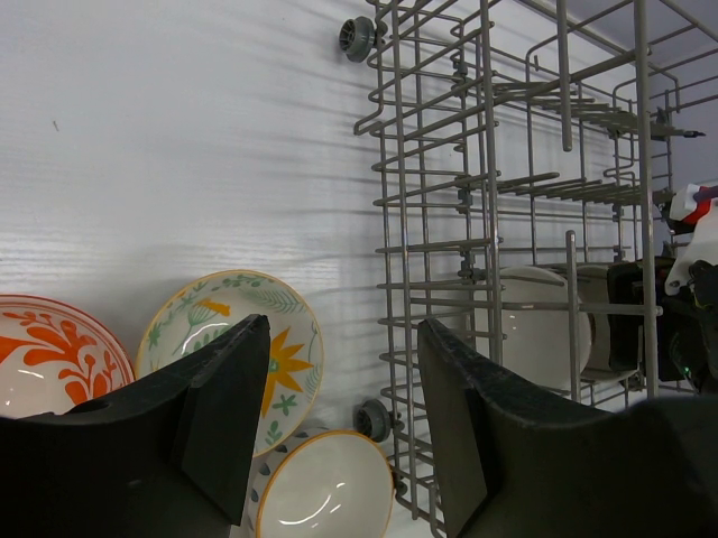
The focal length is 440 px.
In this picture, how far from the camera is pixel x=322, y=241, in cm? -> 36.9 cm
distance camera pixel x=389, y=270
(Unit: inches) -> 15.6 in
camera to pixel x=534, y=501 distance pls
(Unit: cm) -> 5.7 cm
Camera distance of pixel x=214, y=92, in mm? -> 323 mm
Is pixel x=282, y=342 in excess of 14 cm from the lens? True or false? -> true
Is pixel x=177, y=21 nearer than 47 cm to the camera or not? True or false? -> true
